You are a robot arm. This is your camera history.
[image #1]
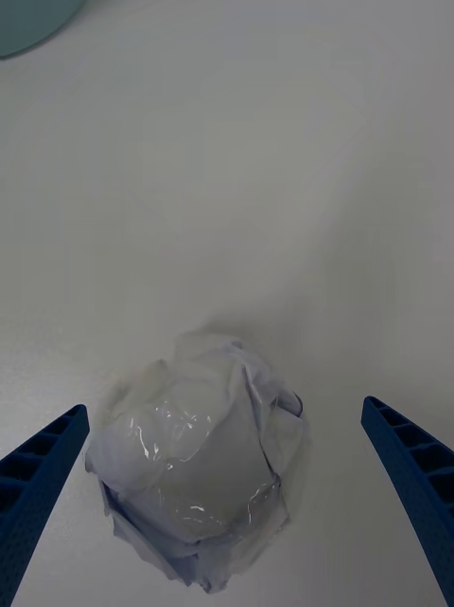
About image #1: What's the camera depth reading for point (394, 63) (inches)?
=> approx. 8.2 inches
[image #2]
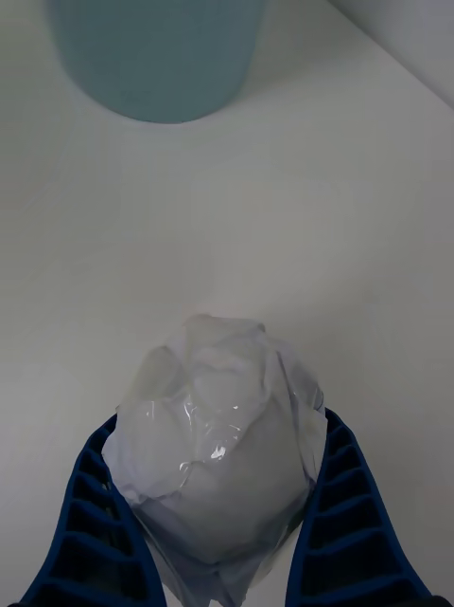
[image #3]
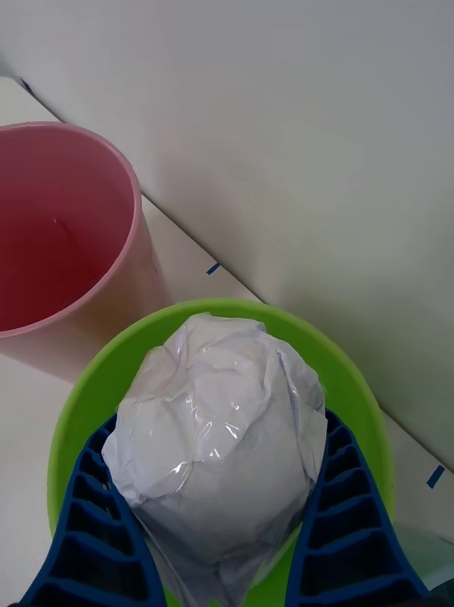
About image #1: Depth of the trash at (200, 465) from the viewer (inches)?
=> approx. 4.2 inches
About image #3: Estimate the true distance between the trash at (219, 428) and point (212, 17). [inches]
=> approx. 9.6 inches
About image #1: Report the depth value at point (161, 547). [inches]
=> approx. 4.4 inches
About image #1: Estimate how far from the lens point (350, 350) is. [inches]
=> approx. 7.0 inches
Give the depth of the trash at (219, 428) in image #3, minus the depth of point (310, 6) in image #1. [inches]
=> -4.5 inches
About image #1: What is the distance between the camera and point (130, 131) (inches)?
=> approx. 7.2 inches
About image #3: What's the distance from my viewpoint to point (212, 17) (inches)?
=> approx. 8.8 inches
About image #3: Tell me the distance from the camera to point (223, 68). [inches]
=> approx. 9.7 inches
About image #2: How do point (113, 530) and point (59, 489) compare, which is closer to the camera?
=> point (113, 530)
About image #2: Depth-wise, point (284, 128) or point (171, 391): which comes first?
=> point (171, 391)
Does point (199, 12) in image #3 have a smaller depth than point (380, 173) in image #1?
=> no
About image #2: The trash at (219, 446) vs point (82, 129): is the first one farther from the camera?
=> no
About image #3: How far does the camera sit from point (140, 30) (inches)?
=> approx. 11.2 inches
